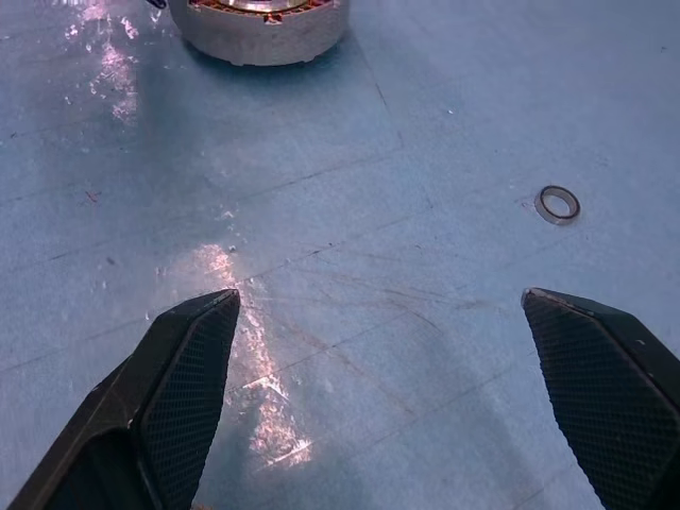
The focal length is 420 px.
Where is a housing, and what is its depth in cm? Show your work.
Location: (260, 32)
Edge pixels: (182, 32), (343, 32)
Size in the image = 343 - 182 = 161 px
True size ≈ 8.4 cm
Distance from the camera = focal length × true size / size in the image = 420 × 8.4 / 161 = 21.9 cm
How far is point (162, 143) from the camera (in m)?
0.193
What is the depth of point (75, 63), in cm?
21.5
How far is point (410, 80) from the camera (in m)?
0.234
